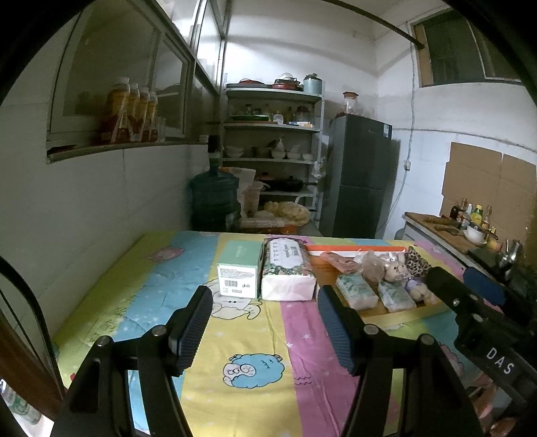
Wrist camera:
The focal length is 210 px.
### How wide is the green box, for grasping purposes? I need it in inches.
2.7

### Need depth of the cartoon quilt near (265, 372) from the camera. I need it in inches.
8.3

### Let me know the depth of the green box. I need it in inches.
12.6

